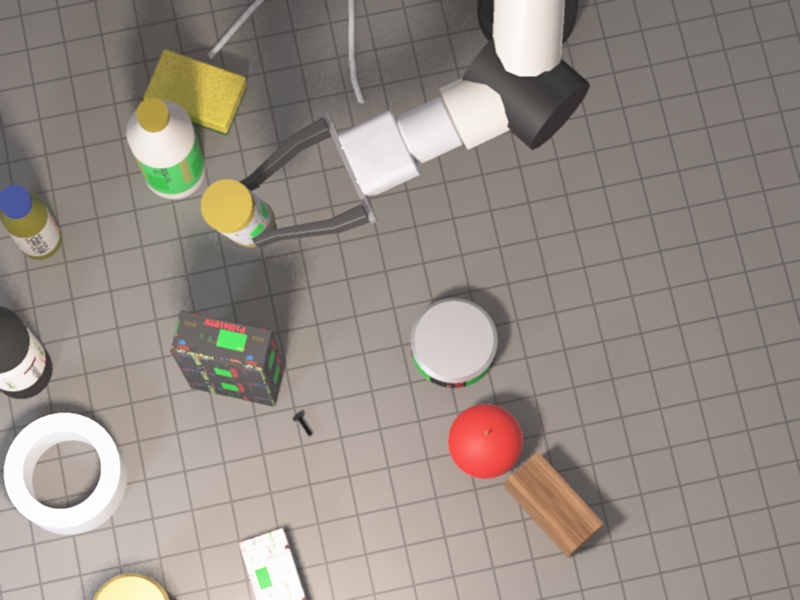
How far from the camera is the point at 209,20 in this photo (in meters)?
2.048

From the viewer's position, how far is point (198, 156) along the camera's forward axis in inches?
76.76

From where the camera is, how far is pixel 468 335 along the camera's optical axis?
6.310 feet

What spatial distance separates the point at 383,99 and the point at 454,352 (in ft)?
0.938

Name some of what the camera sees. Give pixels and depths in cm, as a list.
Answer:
- box (228,358): 178.8 cm
- can (453,343): 192.1 cm

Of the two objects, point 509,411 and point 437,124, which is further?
point 509,411

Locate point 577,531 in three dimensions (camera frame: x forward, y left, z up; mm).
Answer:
(1868, -168, -219)

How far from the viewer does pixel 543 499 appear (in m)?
1.876

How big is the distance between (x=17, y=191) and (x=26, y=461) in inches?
10.22

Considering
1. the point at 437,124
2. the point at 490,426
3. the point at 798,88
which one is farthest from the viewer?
the point at 798,88

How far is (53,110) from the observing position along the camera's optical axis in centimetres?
202.5

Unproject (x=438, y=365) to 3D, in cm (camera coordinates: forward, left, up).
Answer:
(191.6, -3.7, -6.4)

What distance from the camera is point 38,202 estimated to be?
1.895 metres

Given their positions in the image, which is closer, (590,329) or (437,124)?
(437,124)

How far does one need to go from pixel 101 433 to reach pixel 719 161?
676 millimetres

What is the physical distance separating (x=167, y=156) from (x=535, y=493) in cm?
47.6

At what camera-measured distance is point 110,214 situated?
199.6 centimetres

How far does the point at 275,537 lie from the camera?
1872 mm
